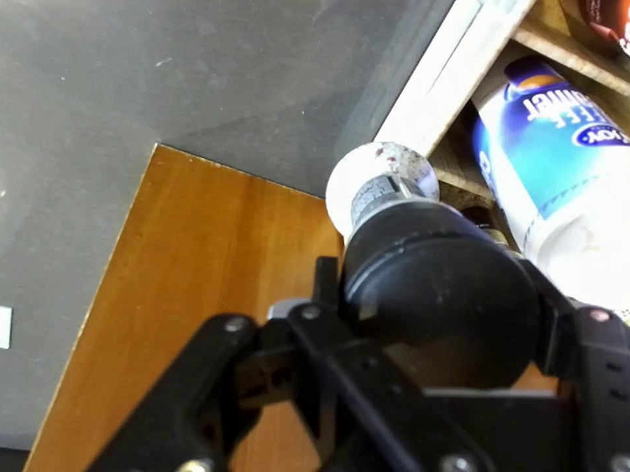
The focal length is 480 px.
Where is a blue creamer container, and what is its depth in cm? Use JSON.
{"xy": [598, 210], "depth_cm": 22.0}
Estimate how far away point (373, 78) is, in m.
0.372
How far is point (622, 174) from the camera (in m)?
0.220
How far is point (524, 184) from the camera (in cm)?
25.0
